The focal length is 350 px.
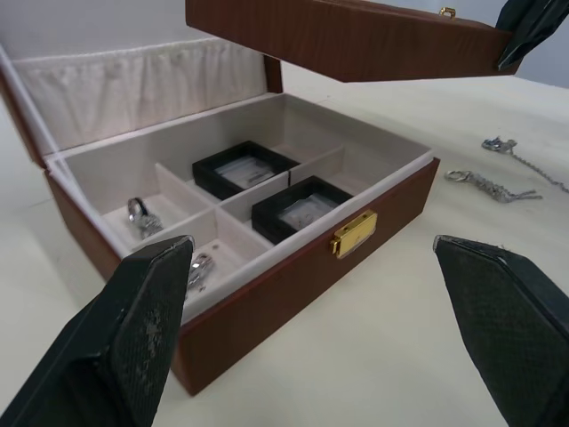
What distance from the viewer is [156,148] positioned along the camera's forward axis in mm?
266

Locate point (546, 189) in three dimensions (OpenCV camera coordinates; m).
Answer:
(0.246, -0.021, 0.325)

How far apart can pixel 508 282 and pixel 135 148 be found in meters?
0.247

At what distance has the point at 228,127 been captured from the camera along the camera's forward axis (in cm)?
30.6

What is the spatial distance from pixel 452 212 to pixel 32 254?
1.046 feet

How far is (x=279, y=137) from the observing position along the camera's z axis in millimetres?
354

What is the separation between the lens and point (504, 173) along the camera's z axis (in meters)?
0.348

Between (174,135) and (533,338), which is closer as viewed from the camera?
(533,338)

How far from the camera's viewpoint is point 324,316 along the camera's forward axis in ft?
0.669

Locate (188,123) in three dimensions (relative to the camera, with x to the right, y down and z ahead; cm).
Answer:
(-7.7, -7.0, 27.8)

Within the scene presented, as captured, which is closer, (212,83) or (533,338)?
(533,338)

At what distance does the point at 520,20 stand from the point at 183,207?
27.2 centimetres

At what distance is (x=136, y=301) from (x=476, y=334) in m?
0.075

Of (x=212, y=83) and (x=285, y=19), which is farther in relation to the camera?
(x=212, y=83)

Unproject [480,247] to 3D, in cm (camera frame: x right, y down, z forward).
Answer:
(4.5, 0.8, 8.0)

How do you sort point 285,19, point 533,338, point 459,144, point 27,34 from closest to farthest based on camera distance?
point 533,338 < point 285,19 < point 27,34 < point 459,144

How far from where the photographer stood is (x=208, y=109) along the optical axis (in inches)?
12.39

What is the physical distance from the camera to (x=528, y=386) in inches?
2.57

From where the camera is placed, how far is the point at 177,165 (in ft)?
0.930

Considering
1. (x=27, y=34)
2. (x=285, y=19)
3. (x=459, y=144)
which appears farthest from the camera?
(x=459, y=144)

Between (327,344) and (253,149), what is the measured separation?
0.631ft

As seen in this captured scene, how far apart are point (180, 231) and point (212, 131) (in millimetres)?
115

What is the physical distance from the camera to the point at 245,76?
1.091 feet
